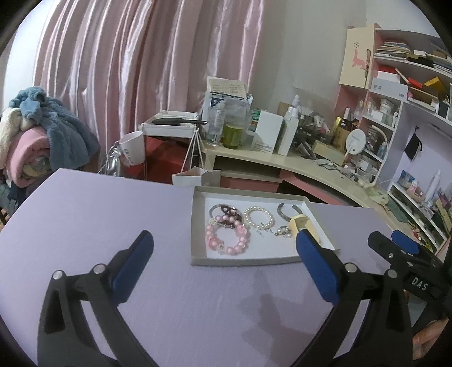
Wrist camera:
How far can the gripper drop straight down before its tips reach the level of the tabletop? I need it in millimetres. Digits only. 143
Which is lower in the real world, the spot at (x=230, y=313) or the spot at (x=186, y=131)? spot at (x=230, y=313)
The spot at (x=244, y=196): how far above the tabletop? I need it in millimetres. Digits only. 15
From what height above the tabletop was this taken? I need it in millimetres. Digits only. 238
